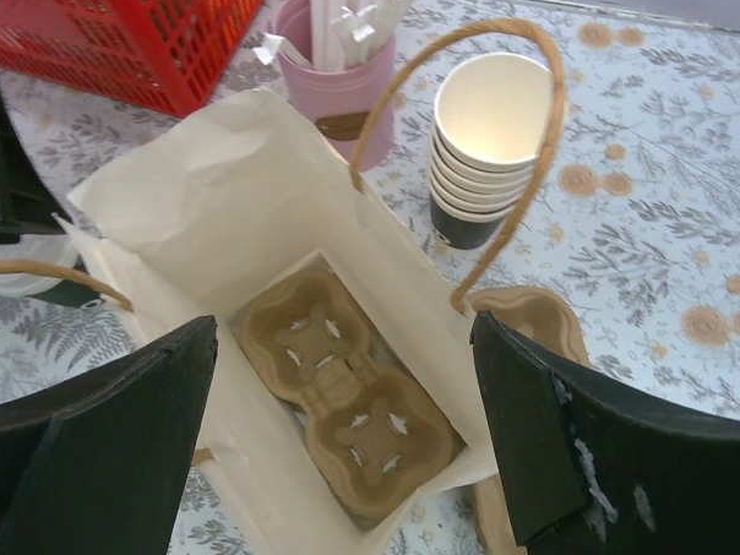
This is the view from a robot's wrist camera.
Q1. If you pan a magnifier upward starting at the photo's bottom edge, which of the small white lid at (55, 249) or the pink cup at (336, 101) does it pass over first?
A1. the small white lid

Q2. Approaching the small white lid at (55, 249) to sweep it apart from the pink cup at (336, 101): come at it from the right or left, in camera terms?
A2. right

Q3. Which direction, right or left as seen in the image, should the pink cup at (336, 101) be nudged to get it closer to the small white lid at (55, 249)?
A3. left

Q4. Would the pink cup at (336, 101) have a bigger row number than the small white lid at (55, 249) in an image array where row 0 is the top?
A4. no

